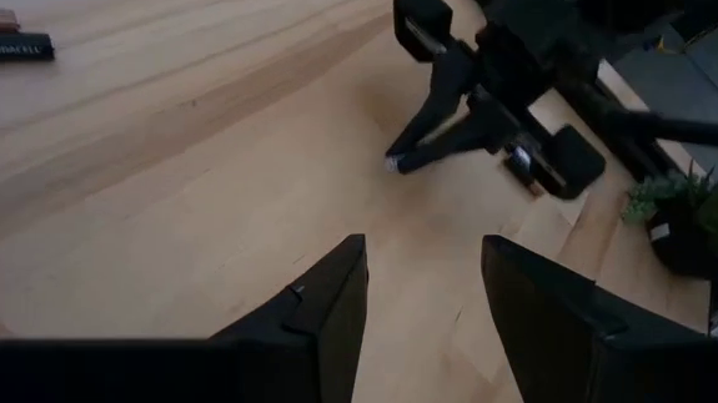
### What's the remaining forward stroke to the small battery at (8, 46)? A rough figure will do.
12 centimetres

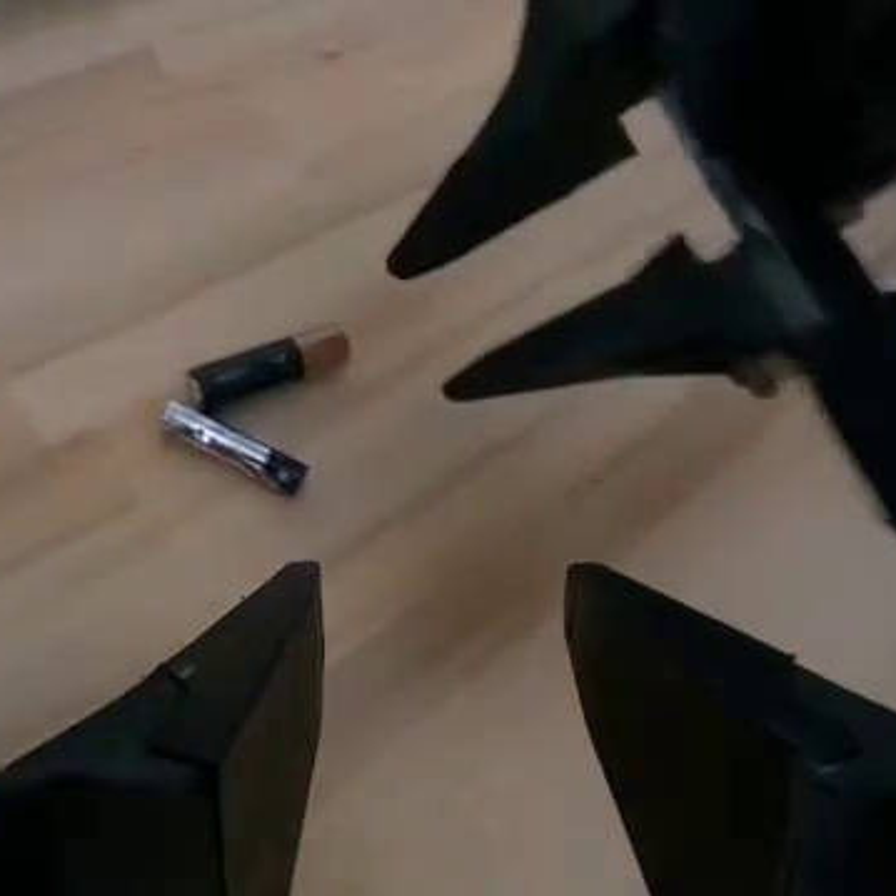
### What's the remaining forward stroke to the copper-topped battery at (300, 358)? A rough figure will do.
14 centimetres

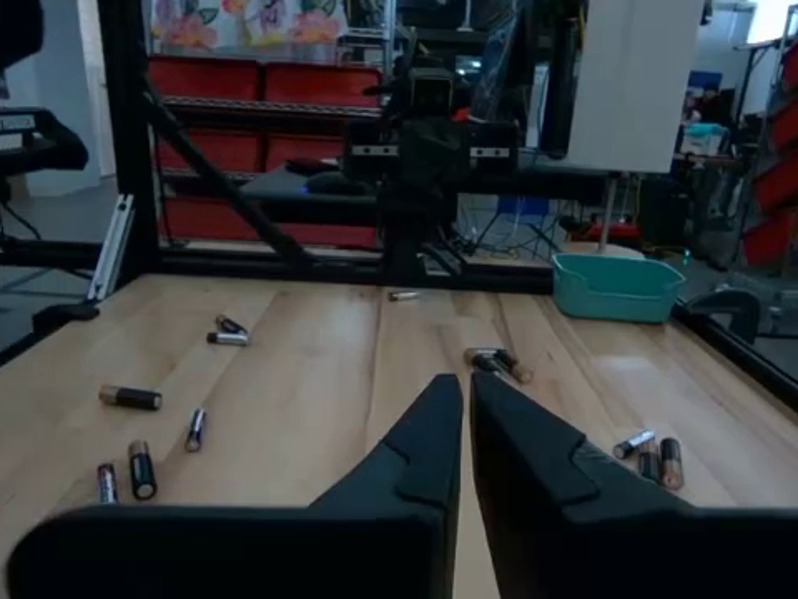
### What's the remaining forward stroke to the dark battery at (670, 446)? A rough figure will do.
24 centimetres

